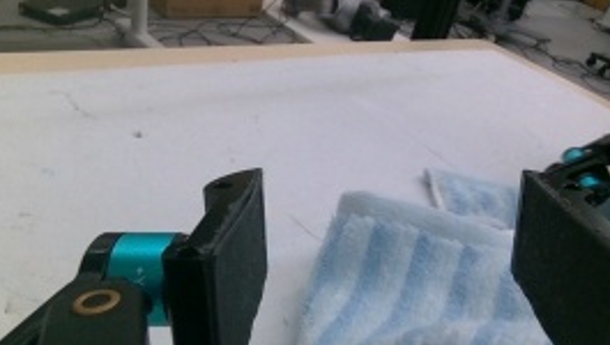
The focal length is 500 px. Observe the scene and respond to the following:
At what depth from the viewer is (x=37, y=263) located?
0.688ft

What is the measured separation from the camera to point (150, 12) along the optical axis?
2.281 m

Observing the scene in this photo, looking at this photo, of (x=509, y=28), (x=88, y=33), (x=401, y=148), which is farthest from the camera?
(x=509, y=28)

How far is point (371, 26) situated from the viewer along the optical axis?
243.6 centimetres

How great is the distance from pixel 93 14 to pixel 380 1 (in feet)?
5.662

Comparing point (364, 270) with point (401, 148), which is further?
point (401, 148)

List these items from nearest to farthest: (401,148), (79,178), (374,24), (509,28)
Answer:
(79,178) < (401,148) < (374,24) < (509,28)

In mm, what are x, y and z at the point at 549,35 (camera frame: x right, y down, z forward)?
(1837, -1031, 3631)

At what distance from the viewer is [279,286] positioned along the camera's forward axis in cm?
22.5

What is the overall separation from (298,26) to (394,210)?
2.391 m

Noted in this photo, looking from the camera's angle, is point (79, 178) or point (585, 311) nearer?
point (585, 311)

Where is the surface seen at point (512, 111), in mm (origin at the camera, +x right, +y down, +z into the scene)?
(203, -60, 475)

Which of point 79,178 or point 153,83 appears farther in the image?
point 153,83

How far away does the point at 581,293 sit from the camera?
0.240 feet

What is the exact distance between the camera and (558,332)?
8.0 cm

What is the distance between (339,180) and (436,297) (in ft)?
0.379

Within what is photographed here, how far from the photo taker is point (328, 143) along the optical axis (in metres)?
0.343

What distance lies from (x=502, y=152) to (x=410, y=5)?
273.1 centimetres

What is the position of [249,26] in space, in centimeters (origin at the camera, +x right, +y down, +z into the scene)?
(-25.6, -69.1, 239.7)

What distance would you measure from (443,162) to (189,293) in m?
0.309

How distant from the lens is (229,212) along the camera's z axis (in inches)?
3.27

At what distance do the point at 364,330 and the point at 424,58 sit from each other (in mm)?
426

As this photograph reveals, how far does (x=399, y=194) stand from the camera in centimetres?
30.6
